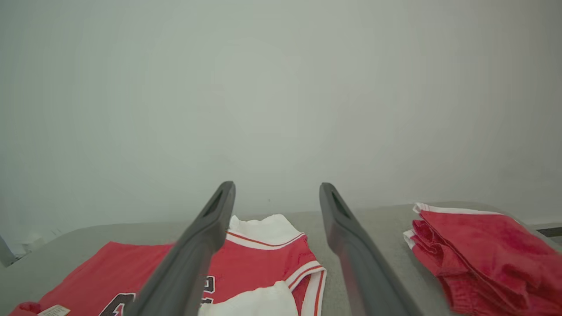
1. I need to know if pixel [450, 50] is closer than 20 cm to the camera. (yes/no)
No
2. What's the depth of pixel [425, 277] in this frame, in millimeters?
264 mm
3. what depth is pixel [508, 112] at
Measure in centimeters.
57.0 cm
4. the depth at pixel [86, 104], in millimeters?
724 mm
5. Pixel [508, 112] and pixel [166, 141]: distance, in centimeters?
103.8 cm
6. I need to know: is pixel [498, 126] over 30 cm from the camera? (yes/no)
Yes
